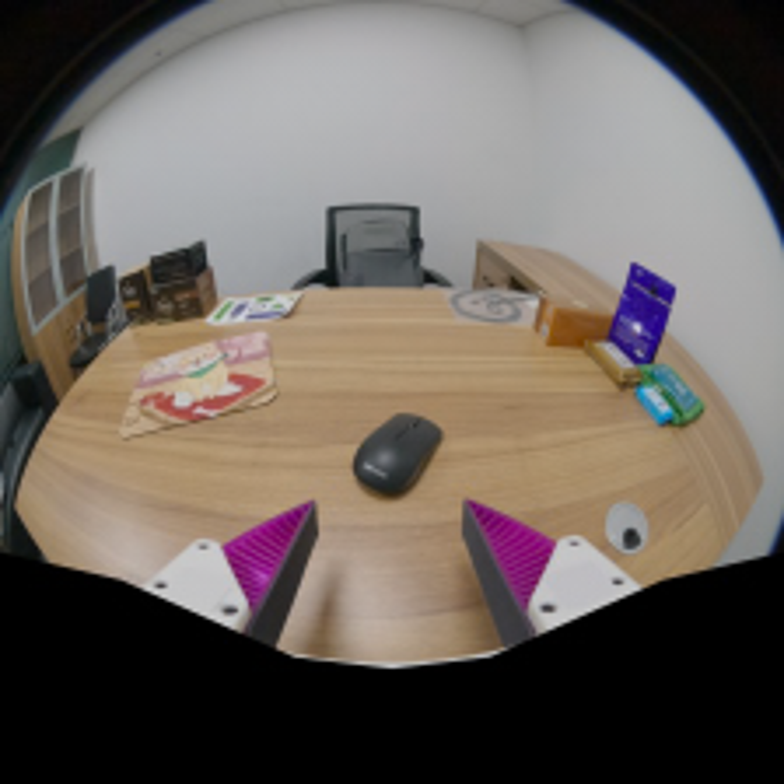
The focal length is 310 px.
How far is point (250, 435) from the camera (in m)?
0.323
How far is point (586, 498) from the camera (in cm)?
26.2
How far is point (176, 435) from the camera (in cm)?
31.1
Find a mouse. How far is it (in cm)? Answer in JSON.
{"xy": [393, 456], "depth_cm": 27.3}
